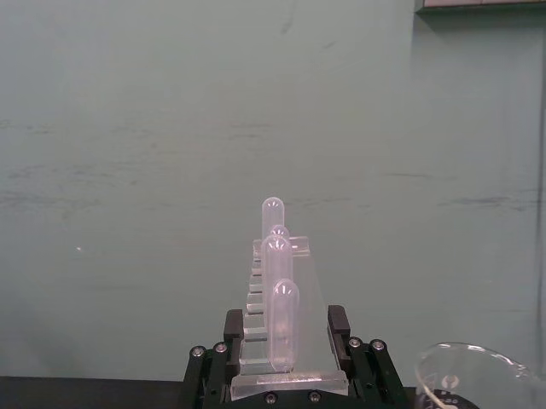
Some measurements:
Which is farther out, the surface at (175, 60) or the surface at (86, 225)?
surface at (86, 225)
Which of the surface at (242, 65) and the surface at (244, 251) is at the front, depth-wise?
surface at (242, 65)
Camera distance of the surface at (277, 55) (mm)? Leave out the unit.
547
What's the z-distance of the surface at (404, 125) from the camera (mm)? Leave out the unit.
567
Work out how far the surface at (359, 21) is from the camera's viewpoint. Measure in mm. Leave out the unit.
532
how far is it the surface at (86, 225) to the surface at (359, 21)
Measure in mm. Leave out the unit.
609
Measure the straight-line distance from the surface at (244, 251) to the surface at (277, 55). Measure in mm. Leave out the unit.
352
